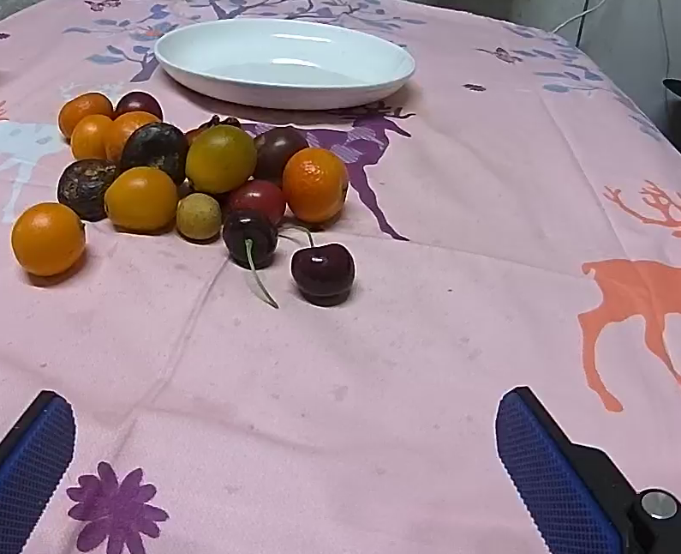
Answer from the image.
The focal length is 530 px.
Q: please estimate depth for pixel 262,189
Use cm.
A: 28.2 cm
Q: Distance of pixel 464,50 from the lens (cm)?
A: 67.2 cm
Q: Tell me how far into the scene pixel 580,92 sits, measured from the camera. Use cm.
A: 56.3 cm
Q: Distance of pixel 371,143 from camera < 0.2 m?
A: no
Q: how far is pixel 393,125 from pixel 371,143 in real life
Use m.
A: 0.047 m
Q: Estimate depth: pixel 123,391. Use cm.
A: 19.2 cm
